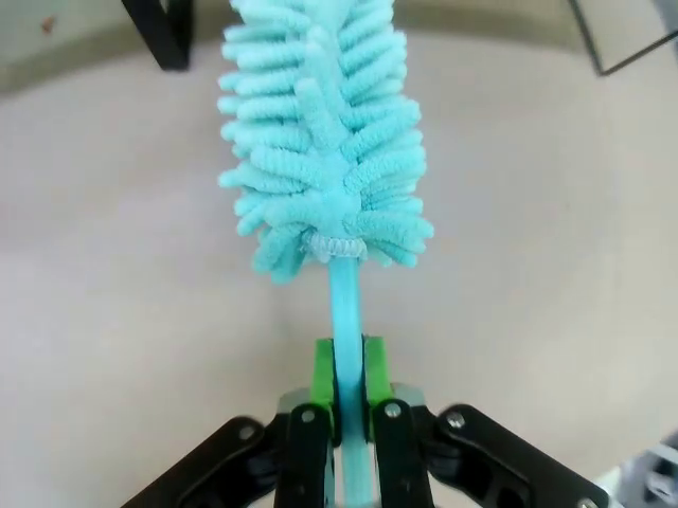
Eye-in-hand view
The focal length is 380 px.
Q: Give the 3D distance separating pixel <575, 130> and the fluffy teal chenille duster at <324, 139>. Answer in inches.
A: 11.5 in.
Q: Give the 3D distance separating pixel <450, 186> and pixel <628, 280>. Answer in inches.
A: 8.6 in.
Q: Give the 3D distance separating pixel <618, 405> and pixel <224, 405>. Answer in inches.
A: 15.0 in.
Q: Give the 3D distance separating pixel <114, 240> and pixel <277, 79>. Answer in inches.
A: 7.5 in.
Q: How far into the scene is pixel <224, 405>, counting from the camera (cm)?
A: 25.3 cm.
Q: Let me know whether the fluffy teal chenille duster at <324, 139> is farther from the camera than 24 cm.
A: No.
